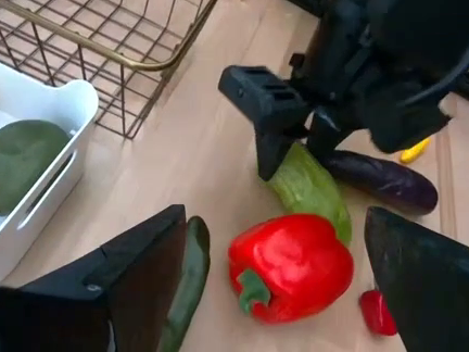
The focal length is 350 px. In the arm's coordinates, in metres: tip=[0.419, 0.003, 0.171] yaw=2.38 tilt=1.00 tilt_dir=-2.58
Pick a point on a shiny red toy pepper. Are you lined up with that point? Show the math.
Shiny red toy pepper: pixel (293, 265)
Where the gripper would land if lowered straight down: (159, 321)
Offset right in the image ≈ 0.073 m
Offset up in the image ≈ 0.028 m
Image right, in the arm's axes = (cos(yaw), sin(yaw)) = (cos(2.38), sin(2.38)) = (-0.724, 0.690)
Image up, in the arm's axes = (-sin(yaw), cos(yaw)) = (-0.690, -0.724)
Move = offset right × image right + offset up × image up = 0.073 × (-0.724, 0.690) + 0.028 × (-0.690, -0.724) = (-0.072, 0.030) m
New position = tip + move = (0.419, 0.003) + (-0.072, 0.030) = (0.347, 0.033) m
Length of the move = √((-0.072)² + 0.030²) = 0.078 m
Lined up (within 0.02 m)? 0.078 ≥ 0.02, so no
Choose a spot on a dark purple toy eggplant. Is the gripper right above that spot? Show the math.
Dark purple toy eggplant: pixel (383, 178)
Where the gripper would land if lowered straight down: (159, 321)
Offset right in the image ≈ 0.198 m
Offset up in the image ≈ 0.135 m
Image right, in the arm's axes = (cos(yaw), sin(yaw)) = (cos(2.38), sin(2.38)) = (-0.724, 0.690)
Image up, in the arm's axes = (-sin(yaw), cos(yaw)) = (-0.690, -0.724)
Move = offset right × image right + offset up × image up = 0.198 × (-0.724, 0.690) + 0.135 × (-0.690, -0.724) = (-0.237, 0.039) m
New position = tip + move = (0.419, 0.003) + (-0.237, 0.039) = (0.182, 0.042) m
Length of the move = √((-0.237)² + 0.039²) = 0.240 m
Lined up (within 0.02 m)? 0.240 ≥ 0.02, so no
